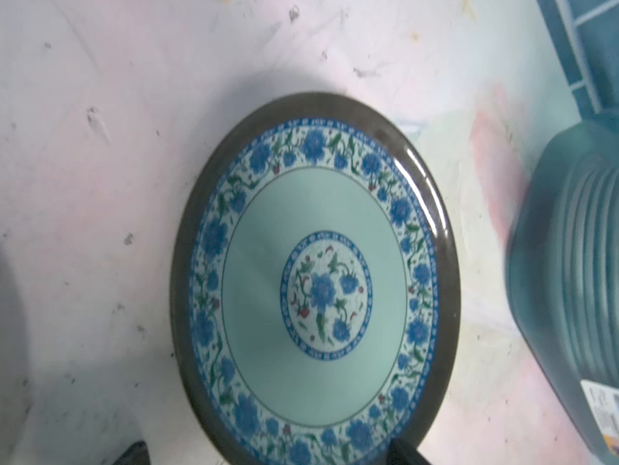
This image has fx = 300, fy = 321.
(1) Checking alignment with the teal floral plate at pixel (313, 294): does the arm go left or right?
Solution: The teal floral plate at pixel (313, 294)? right.
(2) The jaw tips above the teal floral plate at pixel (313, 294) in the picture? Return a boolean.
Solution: False.
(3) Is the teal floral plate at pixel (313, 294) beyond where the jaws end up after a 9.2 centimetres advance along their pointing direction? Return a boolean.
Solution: False
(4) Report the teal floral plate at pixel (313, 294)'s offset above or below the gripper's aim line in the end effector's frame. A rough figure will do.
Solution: Just 2 centimetres up.
